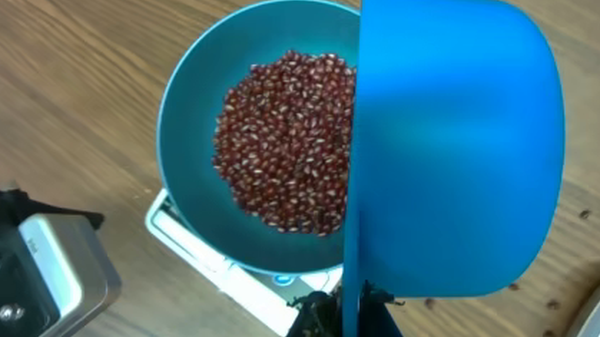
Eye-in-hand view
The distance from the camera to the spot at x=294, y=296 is 36 centimetres.
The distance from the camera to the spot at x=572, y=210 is 34 centimetres.
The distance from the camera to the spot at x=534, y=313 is 34 centimetres.
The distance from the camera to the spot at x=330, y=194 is 32 centimetres.
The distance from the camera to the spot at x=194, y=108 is 32 centimetres.
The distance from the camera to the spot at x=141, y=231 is 40 centimetres.
